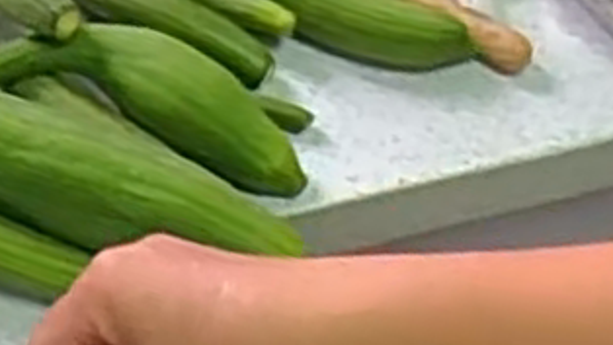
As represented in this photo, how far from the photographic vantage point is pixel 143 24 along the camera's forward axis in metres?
0.716

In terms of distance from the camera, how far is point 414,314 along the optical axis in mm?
431

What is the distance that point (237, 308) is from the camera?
444 millimetres

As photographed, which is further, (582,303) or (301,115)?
(301,115)

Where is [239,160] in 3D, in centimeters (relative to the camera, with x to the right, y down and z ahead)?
(-3.3, -0.6, 67.1)

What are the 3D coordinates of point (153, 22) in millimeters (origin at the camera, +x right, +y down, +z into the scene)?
(-82, -80, 719)

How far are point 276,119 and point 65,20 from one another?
0.122m

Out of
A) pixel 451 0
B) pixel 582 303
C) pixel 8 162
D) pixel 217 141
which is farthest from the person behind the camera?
pixel 451 0

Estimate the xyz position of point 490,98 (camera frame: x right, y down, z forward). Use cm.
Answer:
(9.9, -4.0, 73.5)

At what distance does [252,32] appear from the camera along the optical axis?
73.3 cm

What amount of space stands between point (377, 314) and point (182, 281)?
0.069 m

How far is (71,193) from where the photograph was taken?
0.605 meters

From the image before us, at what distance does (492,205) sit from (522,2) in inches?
4.97

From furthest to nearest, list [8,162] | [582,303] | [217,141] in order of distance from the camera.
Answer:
1. [217,141]
2. [8,162]
3. [582,303]

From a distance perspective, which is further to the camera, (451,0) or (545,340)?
(451,0)

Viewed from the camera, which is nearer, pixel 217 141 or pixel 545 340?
pixel 545 340

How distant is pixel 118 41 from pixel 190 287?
25.5 cm

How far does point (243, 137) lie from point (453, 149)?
4.60 inches

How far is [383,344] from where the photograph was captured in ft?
1.418

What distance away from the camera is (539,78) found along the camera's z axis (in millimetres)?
747

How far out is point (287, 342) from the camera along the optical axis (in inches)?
17.21

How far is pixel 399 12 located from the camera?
0.728 metres

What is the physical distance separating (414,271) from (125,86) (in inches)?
10.74
